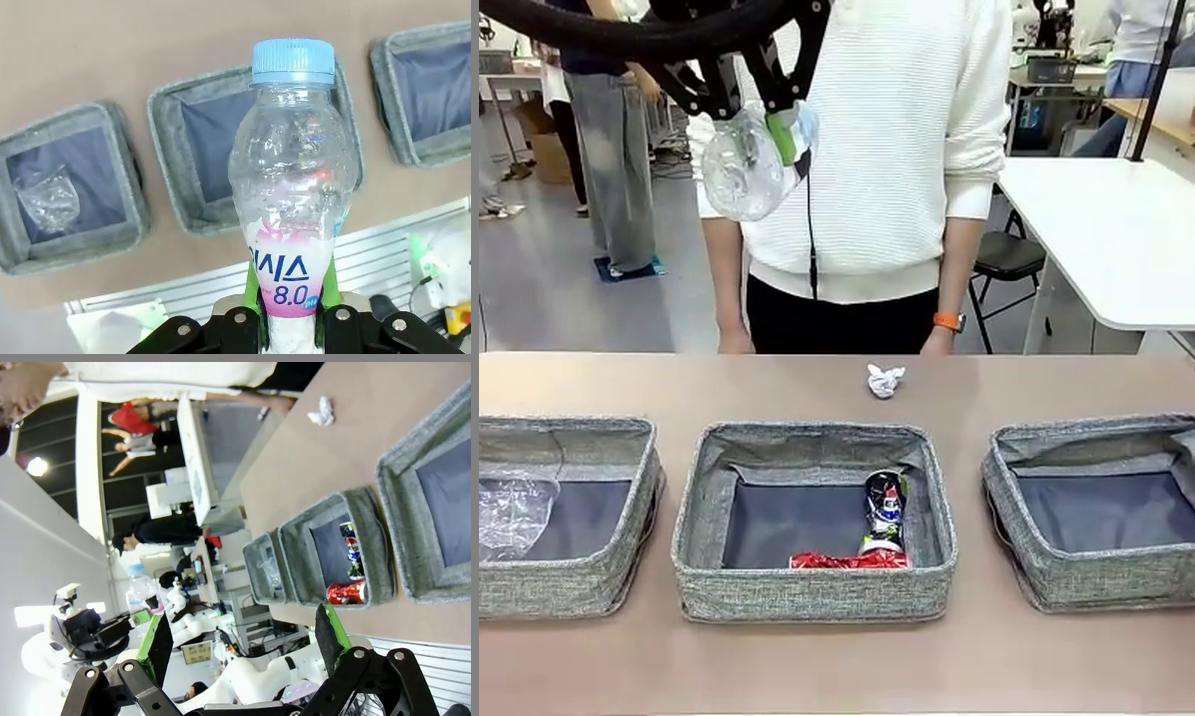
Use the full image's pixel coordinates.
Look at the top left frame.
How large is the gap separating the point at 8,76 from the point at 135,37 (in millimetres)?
248

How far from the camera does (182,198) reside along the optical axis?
0.548 m

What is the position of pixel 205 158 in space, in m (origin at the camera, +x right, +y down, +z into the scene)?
(-0.048, -0.028, 0.571)

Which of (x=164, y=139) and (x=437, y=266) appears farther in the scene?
(x=437, y=266)

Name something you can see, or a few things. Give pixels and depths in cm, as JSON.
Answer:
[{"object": "blue-capped bottle", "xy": [293, 155], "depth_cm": 10.7}]

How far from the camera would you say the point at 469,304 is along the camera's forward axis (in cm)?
73.3

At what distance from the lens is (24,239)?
57.9 cm

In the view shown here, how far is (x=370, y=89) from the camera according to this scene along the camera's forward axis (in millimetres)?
568

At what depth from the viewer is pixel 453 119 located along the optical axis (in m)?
0.574

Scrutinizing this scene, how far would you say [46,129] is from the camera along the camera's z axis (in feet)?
1.777

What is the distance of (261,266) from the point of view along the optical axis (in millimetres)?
112

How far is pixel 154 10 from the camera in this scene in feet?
1.758

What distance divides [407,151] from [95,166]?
19.91 inches

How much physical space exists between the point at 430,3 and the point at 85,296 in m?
0.839

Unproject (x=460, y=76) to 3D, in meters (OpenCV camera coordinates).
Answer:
(0.413, -0.190, 0.560)

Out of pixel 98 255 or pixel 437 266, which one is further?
pixel 437 266

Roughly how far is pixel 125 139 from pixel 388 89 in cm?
42.6

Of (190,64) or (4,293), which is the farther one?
(4,293)
